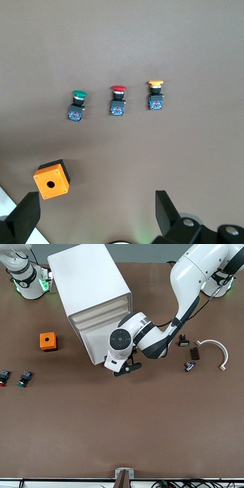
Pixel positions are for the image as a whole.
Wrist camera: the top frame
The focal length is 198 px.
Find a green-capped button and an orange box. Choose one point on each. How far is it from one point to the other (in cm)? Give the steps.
Green-capped button: pixel (78, 104), depth ≈ 52.2 cm
Orange box: pixel (52, 179), depth ≈ 52.9 cm
Difference in the image plane ≈ 21.5 cm
Depth difference = 52.9 - 52.2 = 0.7 cm
Distance = √(difference in the image plane² + depth difference²) = √(21.5² + 0.7²) = 21.5 cm
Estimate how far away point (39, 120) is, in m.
0.550
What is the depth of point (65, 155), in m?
0.580
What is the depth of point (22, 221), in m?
0.119
